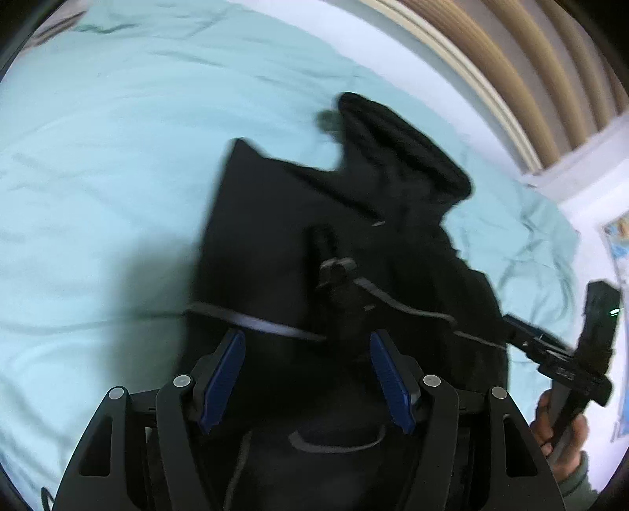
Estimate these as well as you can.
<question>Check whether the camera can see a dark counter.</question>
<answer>No.</answer>
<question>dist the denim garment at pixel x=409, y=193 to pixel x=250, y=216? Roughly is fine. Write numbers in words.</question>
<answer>Denim garment not visible.</answer>
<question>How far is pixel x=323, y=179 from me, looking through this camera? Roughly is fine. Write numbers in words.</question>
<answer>Twenty-five centimetres.</answer>
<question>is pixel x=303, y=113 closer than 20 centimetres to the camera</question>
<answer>No.</answer>
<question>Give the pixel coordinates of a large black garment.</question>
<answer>x=315, y=204</answer>
